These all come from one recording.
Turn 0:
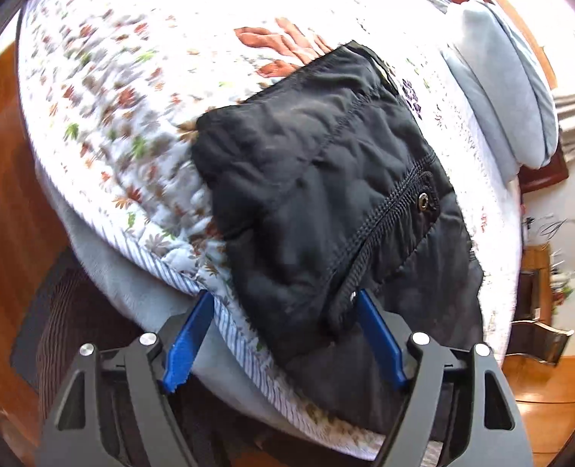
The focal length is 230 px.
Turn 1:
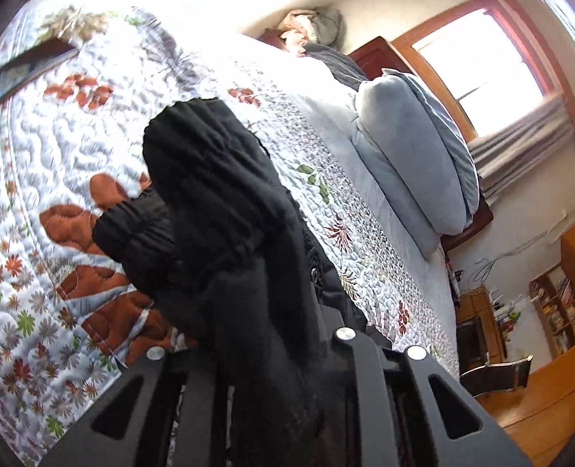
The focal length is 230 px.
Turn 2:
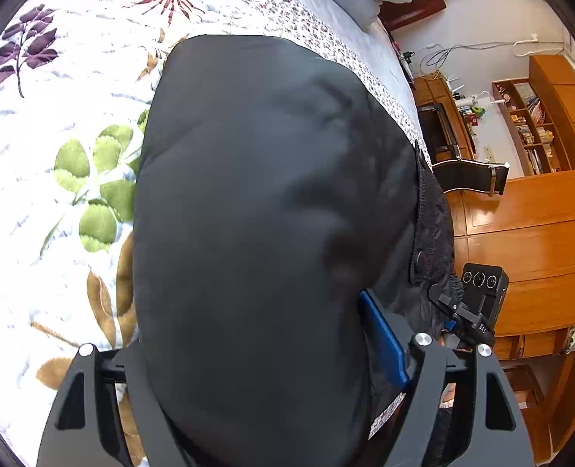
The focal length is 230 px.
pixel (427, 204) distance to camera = 6.6 inches.
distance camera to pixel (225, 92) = 3.0 inches.
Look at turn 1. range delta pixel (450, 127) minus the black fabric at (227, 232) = 26.1 inches.
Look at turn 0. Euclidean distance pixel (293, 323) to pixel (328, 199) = 2.5 inches.
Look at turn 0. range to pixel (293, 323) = 4.3 inches.
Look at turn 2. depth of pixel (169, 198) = 2.5 inches.
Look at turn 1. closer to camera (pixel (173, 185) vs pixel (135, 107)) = Pixel (173, 185).
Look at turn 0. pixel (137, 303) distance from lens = 4.0 inches.
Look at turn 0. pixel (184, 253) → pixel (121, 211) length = 1.6 inches.
